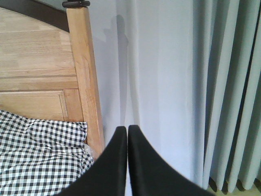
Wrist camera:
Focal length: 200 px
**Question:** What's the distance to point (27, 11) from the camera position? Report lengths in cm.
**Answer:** Approximately 69.9 cm

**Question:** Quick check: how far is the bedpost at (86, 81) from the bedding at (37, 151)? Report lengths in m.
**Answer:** Approximately 0.303 m

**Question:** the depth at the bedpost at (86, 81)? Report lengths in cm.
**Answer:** Approximately 75.9 cm

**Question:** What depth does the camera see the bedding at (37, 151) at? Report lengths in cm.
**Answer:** Approximately 72.8 cm

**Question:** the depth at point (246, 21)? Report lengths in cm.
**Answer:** Approximately 83.1 cm

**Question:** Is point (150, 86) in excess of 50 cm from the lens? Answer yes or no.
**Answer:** Yes

